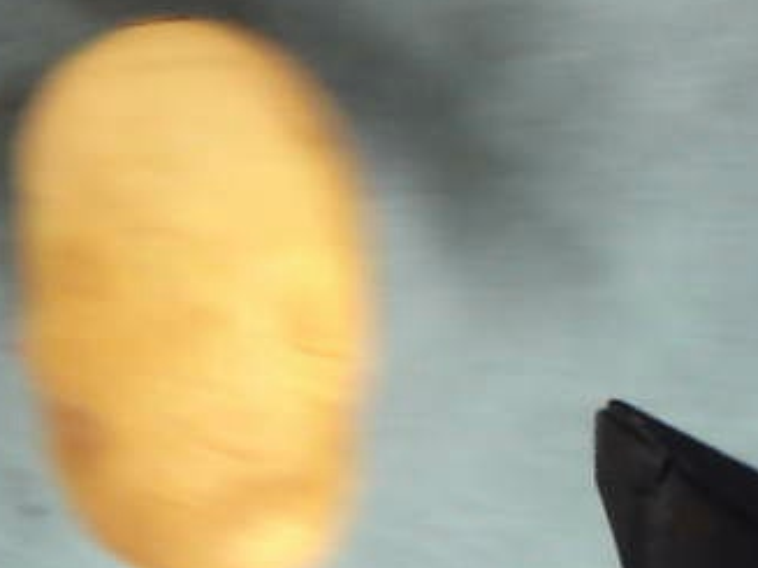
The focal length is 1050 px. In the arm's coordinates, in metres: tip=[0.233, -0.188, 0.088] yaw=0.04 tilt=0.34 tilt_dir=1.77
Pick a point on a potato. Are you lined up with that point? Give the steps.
Potato: at (193, 300)
Where the gripper would land: (253, 406)
Offset right in the picture ≈ -0.008 m
Offset up in the picture ≈ 0.016 m
Picture right, in the arm's axes = (cos(yaw), sin(yaw)) = (cos(0.04), sin(0.04)) = (0.999, 0.040)
Picture up, in the arm's axes = (-sin(yaw), cos(yaw)) = (-0.040, 0.999)
Move = offset right * picture right + offset up * picture up = -0.008 * (0.999, 0.040) + 0.016 * (-0.040, 0.999) = (-0.009, 0.016) m
Goal = tip + move = (0.233, -0.188) + (-0.009, 0.016) = (0.224, -0.172) m
Distance to move = sqrt((-0.009)^2 + 0.016^2) = 0.018 m
Lined up (within 0.02 m)? 0.018 < 0.02, so yes
